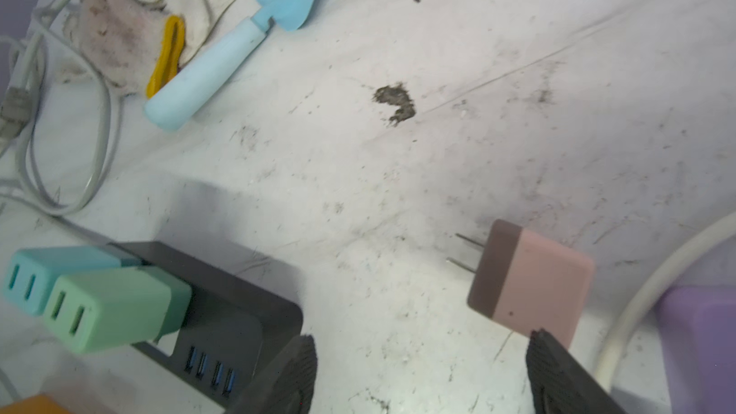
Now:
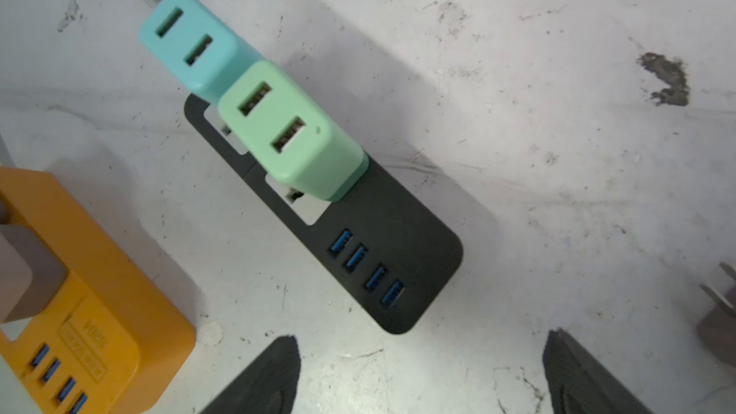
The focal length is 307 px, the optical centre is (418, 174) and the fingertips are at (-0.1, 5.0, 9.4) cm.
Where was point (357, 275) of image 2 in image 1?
[206, 378]
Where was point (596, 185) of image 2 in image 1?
[374, 211]
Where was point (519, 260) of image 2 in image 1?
[341, 300]
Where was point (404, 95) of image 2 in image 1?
[233, 213]
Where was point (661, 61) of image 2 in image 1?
[388, 90]
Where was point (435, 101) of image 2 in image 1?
[254, 206]
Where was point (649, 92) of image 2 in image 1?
[387, 119]
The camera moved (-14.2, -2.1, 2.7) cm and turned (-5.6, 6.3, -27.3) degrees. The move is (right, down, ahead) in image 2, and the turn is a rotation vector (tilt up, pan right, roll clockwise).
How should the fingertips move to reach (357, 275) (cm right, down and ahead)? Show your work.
In image 1: (206, 378)
Lens distortion: small
Without the rotation = (206, 378) rotated by (5.6, -6.3, 27.3) degrees = (94, 225)
Disparity in x = 94 - 357 = -263 px
Pixels from centre = 94 - 418 = -324 px
Depth = (focal length * move right - pixels from centre * move ahead) / disparity = (307 * (-14.2) - (-324) * 2.7) / (-263) = (-4359.4 - (-874.8)) / (-263) = -3484.6 / (-263) = 13.2 cm
Right of the camera ≈ -2.6 cm
Down from the camera ≈ 4.1 cm
From the fingertips = (right, down, depth) - fingertips = (-2.6, 4.1, 13.2) - (-0.1, 5.0, 9.4) = (-2.5, -0.9, 3.8) cm
Is that point where the fingertips would close? no
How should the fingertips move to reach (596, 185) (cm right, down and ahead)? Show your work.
In image 1: (374, 211)
Lens distortion: small
Without the rotation = (374, 211) rotated by (5.6, -6.3, 27.3) degrees = (335, 150)
Disparity in x = 335 - 596 = -261 px
Pixels from centre = 335 - 418 = -83 px
Depth = (focal length * move right - pixels from centre * move ahead) / disparity = (307 * (-14.2) - (-83) * 2.7) / (-261) = (-4359.4 - (-224.1)) / (-261) = -4135.3 / (-261) = 15.8 cm
Right of the camera = (x - centre x) * depth / focal length = (596 - 418) * 15.8 / 307 = 9.2 cm
Down from the camera = (y - centre y) * depth / focal length = (185 - 174) * 15.8 / 307 = 0.6 cm
From the fingertips = (right, down, depth) - fingertips = (9.2, 0.6, 15.8) - (-0.1, 5.0, 9.4) = (9.3, -4.4, 6.4) cm
Is that point where the fingertips would close? no
